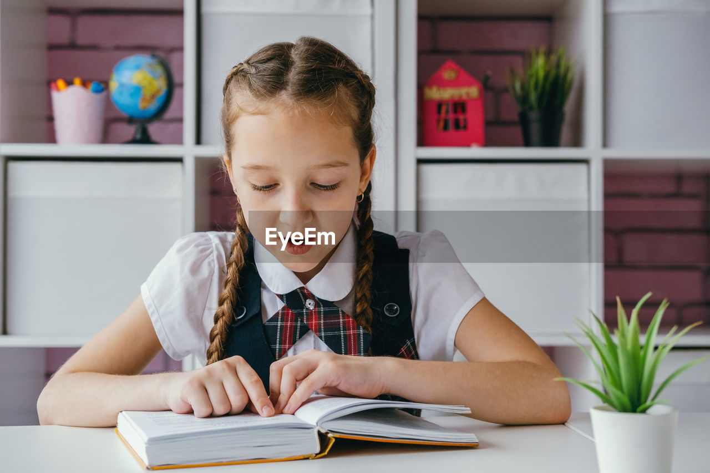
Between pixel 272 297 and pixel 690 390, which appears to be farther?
pixel 690 390

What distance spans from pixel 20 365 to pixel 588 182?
1.48m

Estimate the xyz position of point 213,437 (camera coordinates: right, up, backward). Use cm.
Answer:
(-14, -20, -61)

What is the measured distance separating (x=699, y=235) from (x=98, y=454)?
1748 mm

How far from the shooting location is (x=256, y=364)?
1012mm

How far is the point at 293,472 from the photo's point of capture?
0.59m

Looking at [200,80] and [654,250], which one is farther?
[654,250]

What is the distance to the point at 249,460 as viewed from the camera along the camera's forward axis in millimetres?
625

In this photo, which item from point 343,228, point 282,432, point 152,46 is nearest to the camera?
point 282,432

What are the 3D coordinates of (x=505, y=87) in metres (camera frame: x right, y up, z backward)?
(0.43, 0.43, -1.80)

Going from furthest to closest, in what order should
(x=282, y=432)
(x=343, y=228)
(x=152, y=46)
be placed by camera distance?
(x=152, y=46)
(x=343, y=228)
(x=282, y=432)

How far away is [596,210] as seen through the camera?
4.99ft

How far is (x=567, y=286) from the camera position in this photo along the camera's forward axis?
1541mm

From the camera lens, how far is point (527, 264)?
1.54m

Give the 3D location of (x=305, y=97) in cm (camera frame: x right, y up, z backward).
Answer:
(-7, 21, -94)

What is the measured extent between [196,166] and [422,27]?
0.78 meters

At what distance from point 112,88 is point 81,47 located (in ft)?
1.09

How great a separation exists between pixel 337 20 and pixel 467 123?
411mm

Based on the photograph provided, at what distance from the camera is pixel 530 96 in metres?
1.57

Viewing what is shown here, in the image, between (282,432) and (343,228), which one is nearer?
(282,432)

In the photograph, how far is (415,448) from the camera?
68cm

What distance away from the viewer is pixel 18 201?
1.48m

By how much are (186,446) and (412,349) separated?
1.78ft
